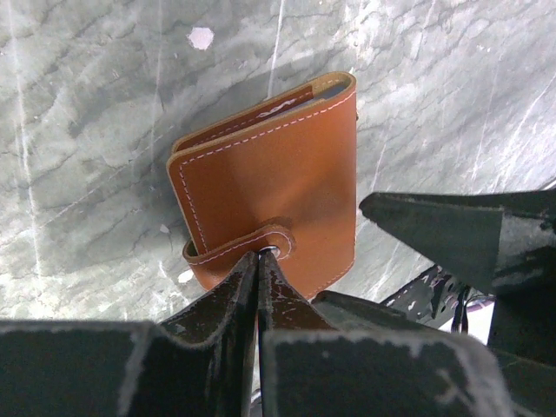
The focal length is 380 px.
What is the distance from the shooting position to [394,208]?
0.508 feet

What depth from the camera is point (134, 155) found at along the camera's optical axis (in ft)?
0.391

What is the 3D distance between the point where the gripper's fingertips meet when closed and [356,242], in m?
0.092

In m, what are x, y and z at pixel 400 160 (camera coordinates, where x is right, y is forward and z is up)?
(0.066, 0.204, 0.026)

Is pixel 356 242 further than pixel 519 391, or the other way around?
pixel 356 242

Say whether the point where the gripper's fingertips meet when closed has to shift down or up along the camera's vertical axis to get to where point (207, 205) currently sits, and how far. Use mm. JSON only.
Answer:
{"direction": "up", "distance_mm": 19}

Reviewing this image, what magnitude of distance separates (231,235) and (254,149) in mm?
34

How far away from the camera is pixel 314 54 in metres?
0.137

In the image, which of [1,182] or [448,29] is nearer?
[1,182]

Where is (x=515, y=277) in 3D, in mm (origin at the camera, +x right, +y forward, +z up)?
(97, 152, -28)

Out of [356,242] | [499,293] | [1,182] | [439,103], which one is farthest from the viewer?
[356,242]

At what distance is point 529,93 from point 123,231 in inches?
10.26

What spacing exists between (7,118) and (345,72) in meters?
0.105

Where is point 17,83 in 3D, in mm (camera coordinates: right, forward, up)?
(-65, 92, 31)

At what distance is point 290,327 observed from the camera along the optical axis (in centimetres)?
7.6

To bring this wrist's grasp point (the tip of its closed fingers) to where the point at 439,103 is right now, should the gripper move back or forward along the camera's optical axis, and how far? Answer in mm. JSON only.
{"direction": "forward", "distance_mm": 46}

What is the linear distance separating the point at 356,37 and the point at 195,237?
3.80 inches

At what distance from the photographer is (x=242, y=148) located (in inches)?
4.76

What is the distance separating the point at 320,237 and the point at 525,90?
0.589ft

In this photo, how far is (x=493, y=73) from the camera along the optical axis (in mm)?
209

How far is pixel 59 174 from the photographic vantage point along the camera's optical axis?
109mm

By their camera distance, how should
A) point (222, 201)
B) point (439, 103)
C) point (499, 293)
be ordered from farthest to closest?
point (439, 103), point (499, 293), point (222, 201)

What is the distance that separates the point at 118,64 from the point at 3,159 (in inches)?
1.58

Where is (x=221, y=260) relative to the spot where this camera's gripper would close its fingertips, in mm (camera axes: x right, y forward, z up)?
(-13, -9, -1)

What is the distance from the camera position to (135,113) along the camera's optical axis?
11.2cm

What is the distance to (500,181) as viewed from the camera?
29.6cm

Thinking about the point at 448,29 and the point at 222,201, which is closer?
the point at 222,201
